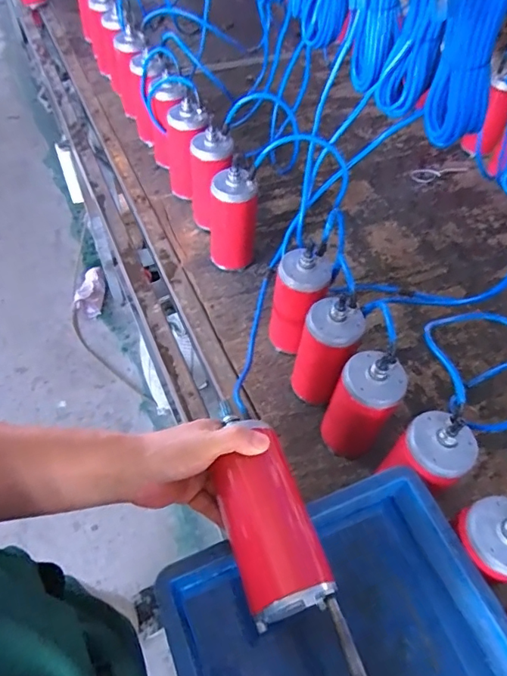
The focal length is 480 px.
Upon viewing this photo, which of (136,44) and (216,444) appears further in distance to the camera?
(136,44)

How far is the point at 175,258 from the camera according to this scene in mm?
897

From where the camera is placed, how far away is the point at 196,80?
119.0 cm

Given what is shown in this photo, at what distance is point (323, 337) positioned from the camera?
1.975 ft

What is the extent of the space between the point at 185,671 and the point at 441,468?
12.41 inches

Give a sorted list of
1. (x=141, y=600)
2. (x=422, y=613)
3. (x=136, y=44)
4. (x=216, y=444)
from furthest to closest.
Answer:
(x=141, y=600)
(x=136, y=44)
(x=422, y=613)
(x=216, y=444)

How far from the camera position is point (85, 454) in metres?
0.429

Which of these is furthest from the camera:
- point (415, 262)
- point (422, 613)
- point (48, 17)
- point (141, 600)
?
point (48, 17)

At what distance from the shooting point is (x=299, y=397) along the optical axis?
2.420 ft

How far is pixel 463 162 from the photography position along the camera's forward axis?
108.6 centimetres

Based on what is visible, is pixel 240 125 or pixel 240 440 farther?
pixel 240 125

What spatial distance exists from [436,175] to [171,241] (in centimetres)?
61.2

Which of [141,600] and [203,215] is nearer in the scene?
[203,215]

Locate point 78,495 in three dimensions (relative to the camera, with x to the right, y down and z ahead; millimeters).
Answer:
(-155, 139, 423)

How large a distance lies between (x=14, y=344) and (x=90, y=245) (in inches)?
19.90

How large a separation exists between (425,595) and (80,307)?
4.936 feet

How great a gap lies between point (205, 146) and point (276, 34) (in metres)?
0.319

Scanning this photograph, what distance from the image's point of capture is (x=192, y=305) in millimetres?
833

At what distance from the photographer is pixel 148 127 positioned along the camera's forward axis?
108.0 cm

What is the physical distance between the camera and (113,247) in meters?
1.607

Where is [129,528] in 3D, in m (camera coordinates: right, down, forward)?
(-0.344, 0.529, 1.332)

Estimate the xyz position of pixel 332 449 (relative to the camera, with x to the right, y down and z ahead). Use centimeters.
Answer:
(11.4, 16.1, 69.0)

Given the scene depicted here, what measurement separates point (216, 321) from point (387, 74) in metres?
0.440
